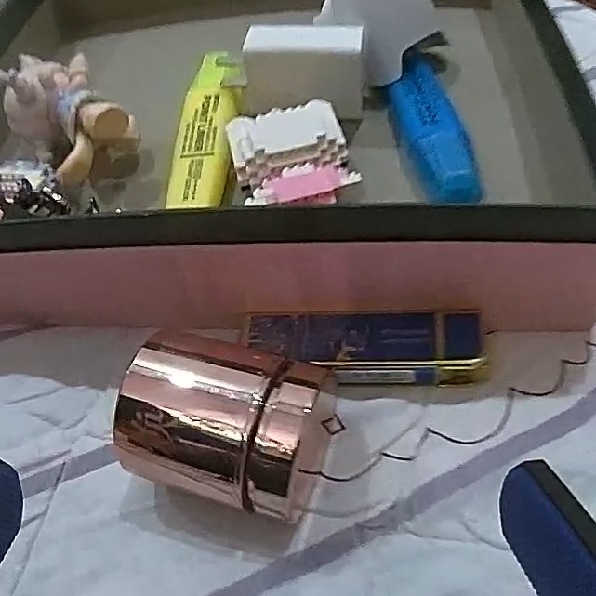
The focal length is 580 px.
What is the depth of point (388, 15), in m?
0.227
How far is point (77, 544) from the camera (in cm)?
16.8
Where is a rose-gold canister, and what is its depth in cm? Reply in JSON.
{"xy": [229, 423], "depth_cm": 14.1}
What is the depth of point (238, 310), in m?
0.192
